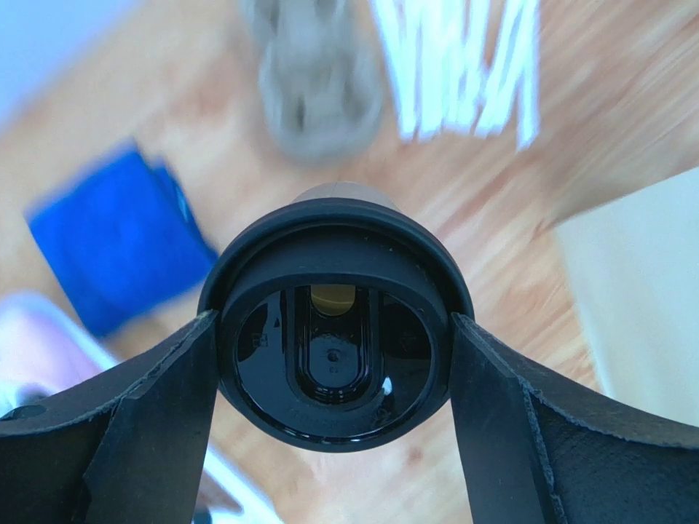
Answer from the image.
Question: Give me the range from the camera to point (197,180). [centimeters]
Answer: About 51.4 cm.

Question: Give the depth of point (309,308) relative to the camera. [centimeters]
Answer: It's roughly 14.1 cm from the lens.

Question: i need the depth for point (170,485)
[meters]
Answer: Approximately 0.097 m.

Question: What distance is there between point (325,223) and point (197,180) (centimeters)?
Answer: Roughly 41.6 cm.

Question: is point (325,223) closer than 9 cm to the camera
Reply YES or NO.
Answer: NO

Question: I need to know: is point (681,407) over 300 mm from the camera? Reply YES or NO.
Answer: YES

